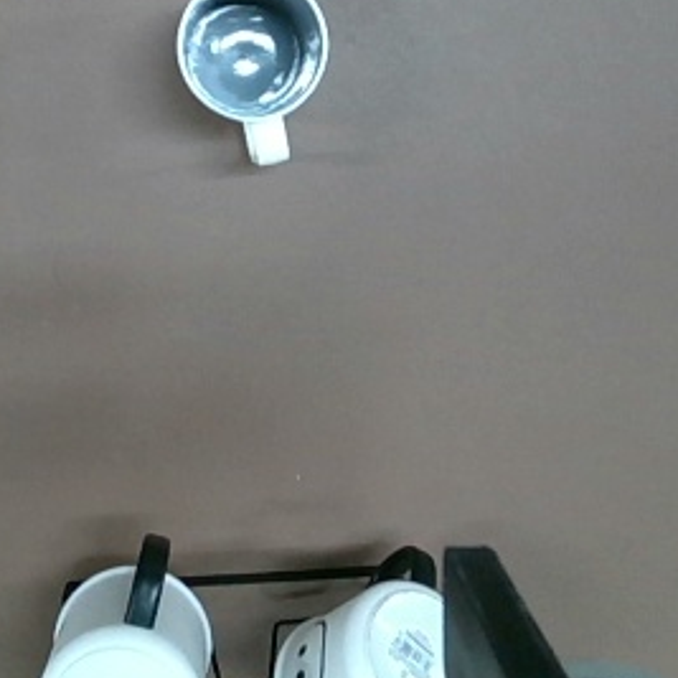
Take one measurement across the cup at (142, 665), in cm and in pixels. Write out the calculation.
True size ≈ 8.1 cm
Opposite edges: (52, 655), (203, 673)
Size in the image = √((203 - 52)² + (673 - 655)²) = 152 px
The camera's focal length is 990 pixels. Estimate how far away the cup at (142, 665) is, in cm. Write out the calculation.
Depth = focal length · true size / size in the image = 990 · 8.1 / 152 = 52.8 cm
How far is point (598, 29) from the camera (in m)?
0.62
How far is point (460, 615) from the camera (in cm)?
13.6
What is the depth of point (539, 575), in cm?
65.3
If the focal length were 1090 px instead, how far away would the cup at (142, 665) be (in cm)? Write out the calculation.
Depth = focal length · true size / size in the image = 1090 · 8.1 / 152 = 58.1 cm
